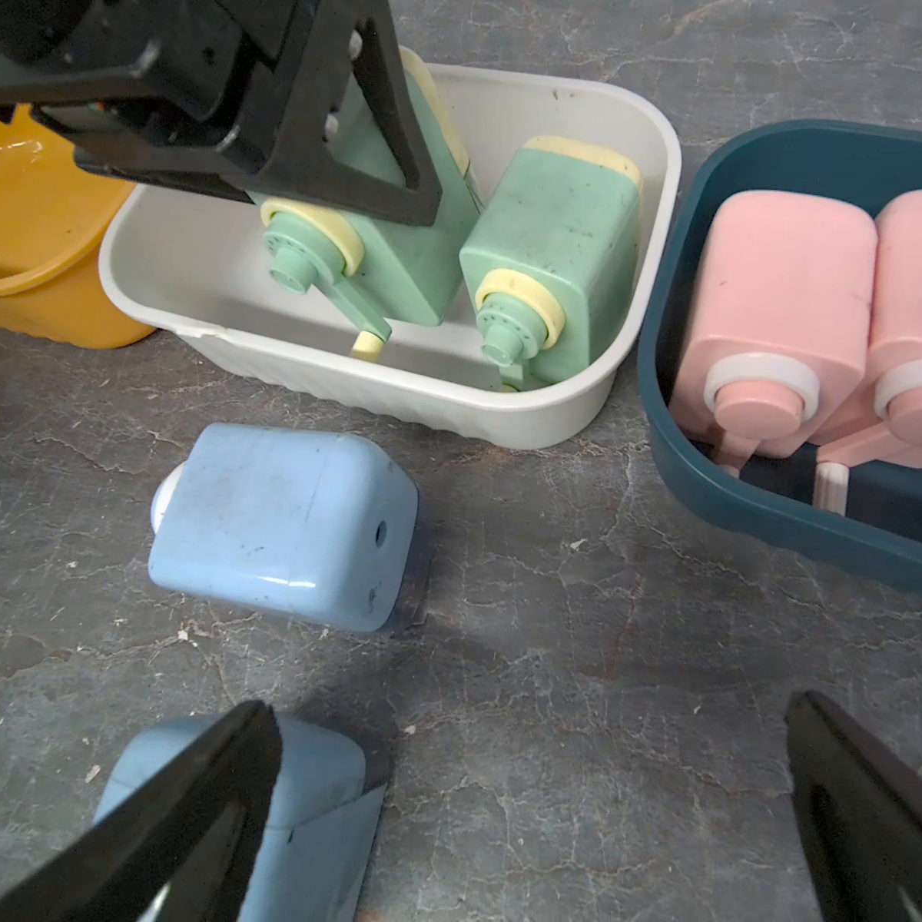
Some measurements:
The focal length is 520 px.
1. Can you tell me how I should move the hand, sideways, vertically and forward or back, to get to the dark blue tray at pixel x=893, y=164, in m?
0.154m to the right; 0.090m up; 0.184m forward
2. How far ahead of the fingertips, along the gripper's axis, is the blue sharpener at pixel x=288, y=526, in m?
0.065m
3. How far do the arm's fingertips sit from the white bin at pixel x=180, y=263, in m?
0.286m
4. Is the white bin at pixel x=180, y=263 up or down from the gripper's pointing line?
up
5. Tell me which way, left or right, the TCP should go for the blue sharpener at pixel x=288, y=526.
left
